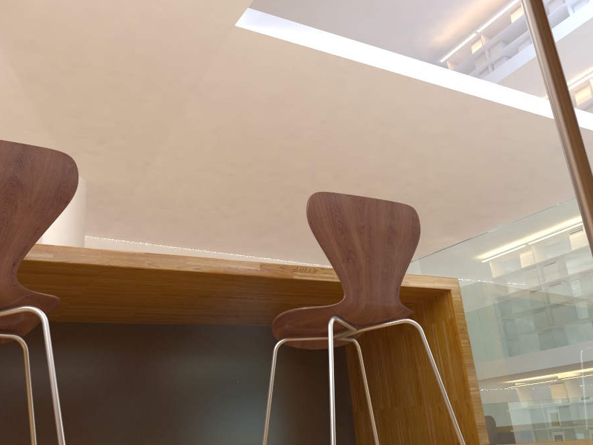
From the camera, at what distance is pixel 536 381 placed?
6.70 feet

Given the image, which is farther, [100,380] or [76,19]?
[76,19]

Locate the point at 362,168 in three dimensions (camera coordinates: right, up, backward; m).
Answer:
(0.76, 0.63, -6.82)

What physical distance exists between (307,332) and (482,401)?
2.96 ft

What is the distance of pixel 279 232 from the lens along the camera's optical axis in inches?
331

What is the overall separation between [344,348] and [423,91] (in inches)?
132

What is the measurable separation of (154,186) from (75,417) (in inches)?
196

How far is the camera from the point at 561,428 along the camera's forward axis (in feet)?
6.39

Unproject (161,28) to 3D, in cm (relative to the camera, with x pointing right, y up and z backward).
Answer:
(-104, 149, -450)

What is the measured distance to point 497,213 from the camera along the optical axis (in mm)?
8131

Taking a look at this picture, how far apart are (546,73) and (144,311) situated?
6.42 ft

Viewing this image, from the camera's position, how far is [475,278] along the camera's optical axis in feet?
7.57

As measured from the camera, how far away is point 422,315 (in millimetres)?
2366

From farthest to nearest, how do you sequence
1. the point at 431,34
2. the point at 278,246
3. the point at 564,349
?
the point at 431,34 > the point at 278,246 > the point at 564,349

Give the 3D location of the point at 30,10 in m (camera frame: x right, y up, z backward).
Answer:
(-1.90, 1.51, -4.15)

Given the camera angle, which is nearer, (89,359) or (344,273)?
(344,273)

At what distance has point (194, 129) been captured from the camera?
231 inches

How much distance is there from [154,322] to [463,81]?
4.21 metres

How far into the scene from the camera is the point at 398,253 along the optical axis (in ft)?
5.45

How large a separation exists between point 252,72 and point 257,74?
50 millimetres

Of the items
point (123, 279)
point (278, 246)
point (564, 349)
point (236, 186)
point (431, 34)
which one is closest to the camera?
point (123, 279)

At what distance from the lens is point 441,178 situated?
7102 millimetres

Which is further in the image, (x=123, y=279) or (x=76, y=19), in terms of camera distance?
(x=76, y=19)
